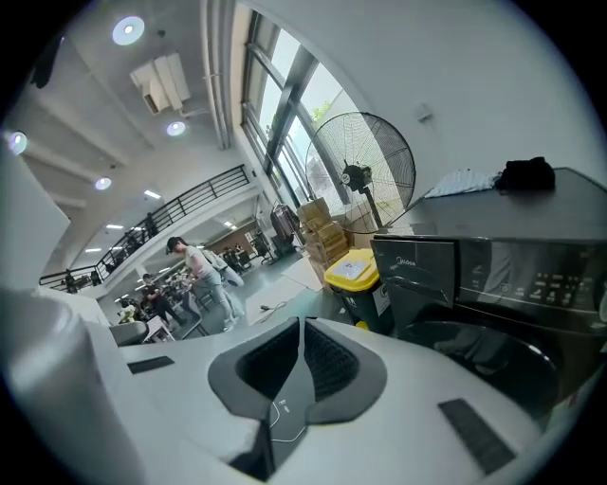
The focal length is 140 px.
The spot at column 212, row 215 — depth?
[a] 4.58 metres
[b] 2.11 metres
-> [a] 4.58 metres
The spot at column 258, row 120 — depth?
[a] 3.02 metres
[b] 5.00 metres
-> [a] 3.02 metres
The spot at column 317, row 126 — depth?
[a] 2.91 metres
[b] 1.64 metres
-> [b] 1.64 metres
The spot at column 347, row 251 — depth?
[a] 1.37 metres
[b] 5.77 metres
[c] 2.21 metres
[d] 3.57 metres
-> [a] 1.37 metres
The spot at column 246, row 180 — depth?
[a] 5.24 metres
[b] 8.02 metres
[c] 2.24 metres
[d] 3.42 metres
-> [a] 5.24 metres
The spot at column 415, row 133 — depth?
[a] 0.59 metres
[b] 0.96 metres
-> [a] 0.59 metres
